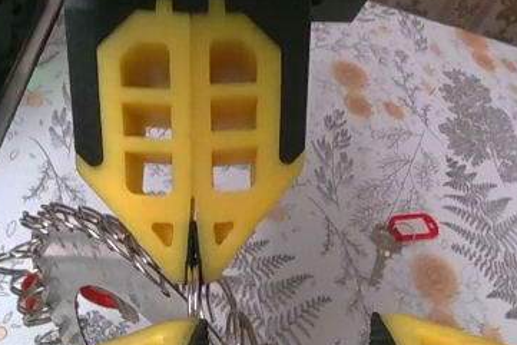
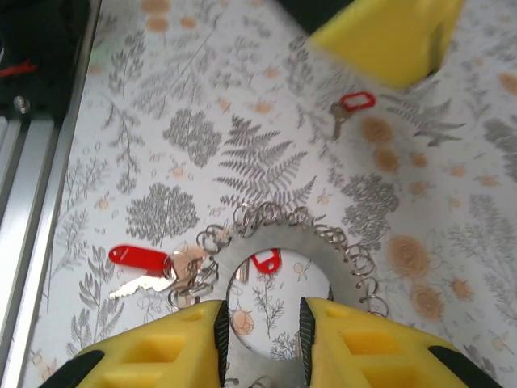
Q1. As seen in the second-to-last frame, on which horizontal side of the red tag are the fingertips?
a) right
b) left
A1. b

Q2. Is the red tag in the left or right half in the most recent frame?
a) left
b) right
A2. a

